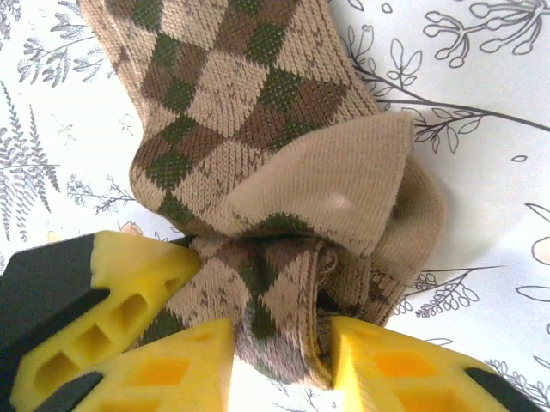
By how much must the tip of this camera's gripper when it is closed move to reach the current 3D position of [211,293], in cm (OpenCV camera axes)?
(-2.1, -0.8, 1.0)

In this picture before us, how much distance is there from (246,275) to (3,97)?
0.195 m

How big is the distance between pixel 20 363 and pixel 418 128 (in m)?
0.124

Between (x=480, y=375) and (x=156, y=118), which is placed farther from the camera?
(x=156, y=118)

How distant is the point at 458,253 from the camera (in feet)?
0.318

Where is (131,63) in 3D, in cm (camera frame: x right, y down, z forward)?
(-5.7, -5.6, 12.9)

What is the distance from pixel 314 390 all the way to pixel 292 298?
7.3 centimetres

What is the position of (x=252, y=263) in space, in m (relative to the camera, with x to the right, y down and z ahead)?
(-0.007, 0.017, 0.097)

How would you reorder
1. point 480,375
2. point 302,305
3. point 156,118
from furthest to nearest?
point 156,118, point 302,305, point 480,375

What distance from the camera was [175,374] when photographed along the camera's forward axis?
0.229ft

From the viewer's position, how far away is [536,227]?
3.41 inches

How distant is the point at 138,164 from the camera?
115 millimetres

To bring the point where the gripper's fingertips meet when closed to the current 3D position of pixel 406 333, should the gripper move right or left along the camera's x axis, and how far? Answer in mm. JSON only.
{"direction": "right", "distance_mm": 42}

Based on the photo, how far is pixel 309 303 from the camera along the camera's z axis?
8.1 centimetres

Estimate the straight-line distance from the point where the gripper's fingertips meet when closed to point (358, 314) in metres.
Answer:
0.023

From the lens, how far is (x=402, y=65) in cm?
9.2

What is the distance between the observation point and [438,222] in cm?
9.2

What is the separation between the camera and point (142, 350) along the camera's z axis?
72 millimetres

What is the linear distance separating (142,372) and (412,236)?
74mm

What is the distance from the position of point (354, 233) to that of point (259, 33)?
0.220 feet

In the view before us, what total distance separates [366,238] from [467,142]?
0.126ft

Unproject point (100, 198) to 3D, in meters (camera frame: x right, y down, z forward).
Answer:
(-0.091, -0.004, 0.171)

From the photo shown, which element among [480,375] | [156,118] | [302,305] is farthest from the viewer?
[156,118]

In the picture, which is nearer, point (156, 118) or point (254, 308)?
point (254, 308)

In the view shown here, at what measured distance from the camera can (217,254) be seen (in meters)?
0.110

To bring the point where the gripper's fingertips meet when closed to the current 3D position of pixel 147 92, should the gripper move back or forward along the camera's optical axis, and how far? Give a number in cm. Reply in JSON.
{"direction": "forward", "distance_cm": 3.1}
